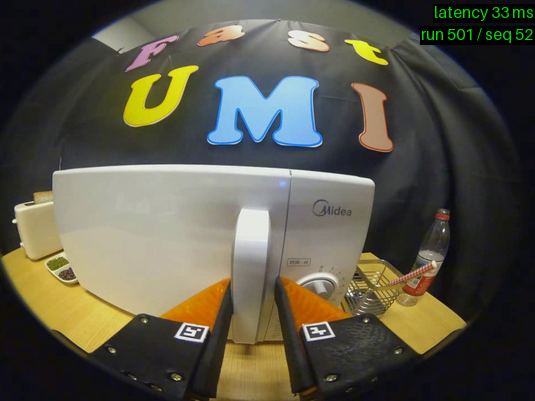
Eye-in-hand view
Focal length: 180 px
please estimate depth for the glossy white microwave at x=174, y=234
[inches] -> 4.7 in
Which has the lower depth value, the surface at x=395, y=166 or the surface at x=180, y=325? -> The surface at x=180, y=325
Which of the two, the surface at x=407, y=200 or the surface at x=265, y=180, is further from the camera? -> The surface at x=407, y=200
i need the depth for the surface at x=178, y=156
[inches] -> 19.8 in
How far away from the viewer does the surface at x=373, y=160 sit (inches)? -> 19.0 in
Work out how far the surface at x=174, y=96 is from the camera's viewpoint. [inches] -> 18.8 in
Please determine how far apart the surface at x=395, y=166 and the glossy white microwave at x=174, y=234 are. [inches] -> 24.5 in
